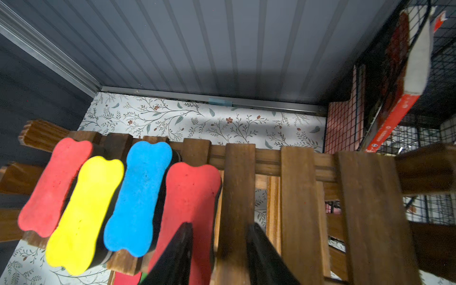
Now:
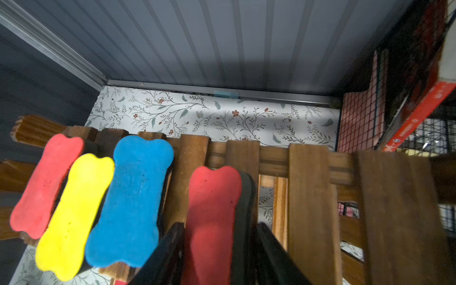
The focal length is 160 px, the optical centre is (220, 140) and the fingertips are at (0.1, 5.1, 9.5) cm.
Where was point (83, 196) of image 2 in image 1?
[93, 196]
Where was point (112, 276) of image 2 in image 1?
[120, 270]
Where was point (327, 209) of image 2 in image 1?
[314, 201]
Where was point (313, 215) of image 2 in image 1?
[301, 207]
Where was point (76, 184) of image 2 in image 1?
[86, 185]
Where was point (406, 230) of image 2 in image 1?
[377, 216]
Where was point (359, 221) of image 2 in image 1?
[341, 215]
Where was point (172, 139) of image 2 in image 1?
[175, 143]
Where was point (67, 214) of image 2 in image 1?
[77, 213]
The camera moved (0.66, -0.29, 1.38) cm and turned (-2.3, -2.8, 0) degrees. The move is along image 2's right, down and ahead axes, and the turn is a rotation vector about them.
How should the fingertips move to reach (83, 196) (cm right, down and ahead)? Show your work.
Match in image 1: (93, 196)
Lens distortion: small
Corrected for the turn = (93, 196) rotated by (2.3, 2.8, 0) degrees = (107, 187)
Parallax in x = 107 - 83 = 24 px
Pixels from centre = 107 - 220 = -113 px
Depth = (focal length · move right - pixels from centre · move ahead) / parallax = (160 · 0.66 - (-113) · 1.38) / 24 = (105.6 - (-155.94)) / 24 = 261.54 / 24 = 10.9 cm
Right of the camera ≈ -9.4 cm
Down from the camera ≈ 3.6 cm
Offset = (right, down, depth) - fingertips = (-9.4, 3.6, 10.9) - (0.1, 5.1, 9.5) = (-9.5, -1.5, 1.4) cm
Between the fingers? no
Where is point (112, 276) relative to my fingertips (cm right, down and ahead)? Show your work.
Match in image 1: (120, 270)
Lens distortion: small
Corrected for the turn = (120, 270) rotated by (2.3, 2.8, 0) degrees = (133, 256)
Parallax in x = 133 - 112 = 21 px
Pixels from centre = 133 - 220 = -87 px
Depth = (focal length · move right - pixels from centre · move ahead) / parallax = (160 · 0.66 - (-87) · 1.38) / 21 = (105.6 - (-120.06)) / 21 = 225.66 / 21 = 10.7 cm
Right of the camera ≈ -7.2 cm
Down from the camera ≈ 8.5 cm
Offset = (right, down, depth) - fingertips = (-7.2, 8.5, 10.7) - (0.1, 5.1, 9.5) = (-7.3, 3.4, 1.2) cm
Between the fingers? no
